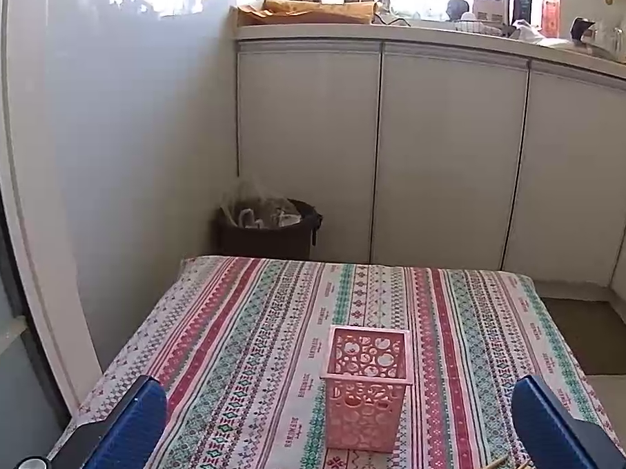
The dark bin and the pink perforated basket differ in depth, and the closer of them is the pink perforated basket.
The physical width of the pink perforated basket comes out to 6.6 cm.
